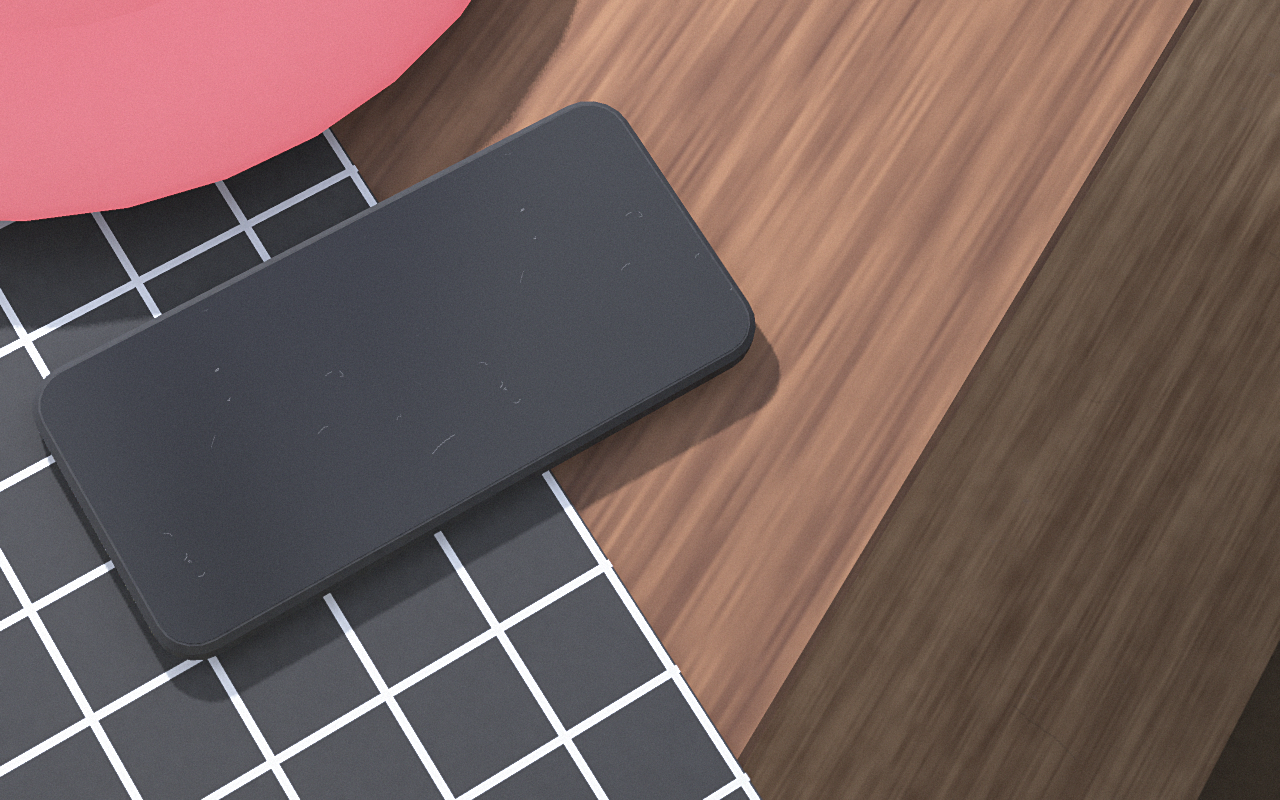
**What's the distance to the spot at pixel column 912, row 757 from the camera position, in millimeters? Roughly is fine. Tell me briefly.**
1124 mm.

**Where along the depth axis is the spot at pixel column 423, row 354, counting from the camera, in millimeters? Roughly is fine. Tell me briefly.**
Looks like 495 mm.

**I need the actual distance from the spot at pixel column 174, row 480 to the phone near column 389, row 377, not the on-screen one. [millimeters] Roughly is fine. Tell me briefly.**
Roughly 51 mm in a straight line.

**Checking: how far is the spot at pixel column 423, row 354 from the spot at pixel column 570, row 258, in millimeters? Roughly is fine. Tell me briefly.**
Around 40 mm, point to point.

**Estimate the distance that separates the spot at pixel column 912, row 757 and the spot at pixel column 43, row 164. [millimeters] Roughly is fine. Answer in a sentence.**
That's roughly 721 mm.

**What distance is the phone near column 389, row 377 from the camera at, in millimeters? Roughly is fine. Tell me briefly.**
Approximately 493 mm.

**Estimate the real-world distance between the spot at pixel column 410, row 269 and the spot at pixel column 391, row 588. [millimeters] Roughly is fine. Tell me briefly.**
Best guess: 72 mm.

